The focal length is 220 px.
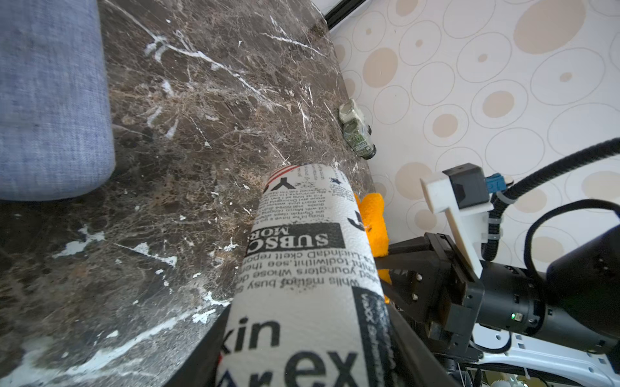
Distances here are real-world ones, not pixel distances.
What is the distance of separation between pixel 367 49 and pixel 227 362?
0.80m

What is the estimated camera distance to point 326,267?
8.2 cm

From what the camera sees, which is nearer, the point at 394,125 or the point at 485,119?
the point at 485,119

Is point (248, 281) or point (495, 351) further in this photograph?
point (495, 351)

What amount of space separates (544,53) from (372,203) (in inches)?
22.52

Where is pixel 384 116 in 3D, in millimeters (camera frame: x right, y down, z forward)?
(237, -218, 666)

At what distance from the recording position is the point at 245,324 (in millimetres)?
69

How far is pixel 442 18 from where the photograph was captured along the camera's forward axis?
22.09 inches

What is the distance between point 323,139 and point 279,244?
381mm

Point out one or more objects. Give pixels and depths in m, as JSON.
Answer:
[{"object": "blue-grey fabric case", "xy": [50, 101], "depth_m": 0.118}, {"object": "newspaper-print eyeglass case", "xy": [302, 255], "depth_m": 0.086}]

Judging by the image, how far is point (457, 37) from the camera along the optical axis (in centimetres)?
54.8

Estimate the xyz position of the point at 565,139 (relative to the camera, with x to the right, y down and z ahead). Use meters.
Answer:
(0.550, -0.108, 0.462)

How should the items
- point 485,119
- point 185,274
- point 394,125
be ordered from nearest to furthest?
point 185,274 < point 485,119 < point 394,125

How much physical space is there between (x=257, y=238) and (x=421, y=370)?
6.9cm

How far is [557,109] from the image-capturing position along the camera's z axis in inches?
18.27

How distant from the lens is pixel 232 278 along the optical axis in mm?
214

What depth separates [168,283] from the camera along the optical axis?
0.562ft

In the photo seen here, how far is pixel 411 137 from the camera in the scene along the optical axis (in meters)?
0.63
